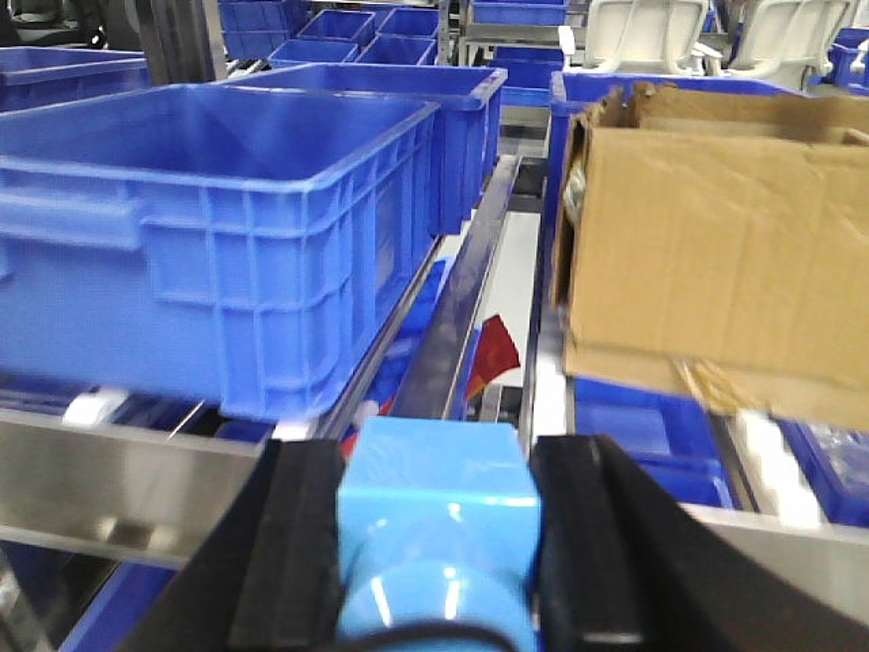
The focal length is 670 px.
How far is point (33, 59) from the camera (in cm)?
117.8
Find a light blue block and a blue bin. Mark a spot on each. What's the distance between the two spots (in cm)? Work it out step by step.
Light blue block: pixel (432, 510), depth ≈ 9.8 cm
Blue bin: pixel (217, 218), depth ≈ 38.3 cm
Gap across the image ≈ 14.4 cm
Depth gap = 38.3 − 9.8 = 28.5 cm
Straight-line distance = √(gap across the image² + depth gap²) = √(14.4² + 28.5²) = 31.9 cm
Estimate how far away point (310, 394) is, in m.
0.429
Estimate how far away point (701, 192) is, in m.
0.428
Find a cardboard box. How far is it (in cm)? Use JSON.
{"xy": [721, 258], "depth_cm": 43.9}
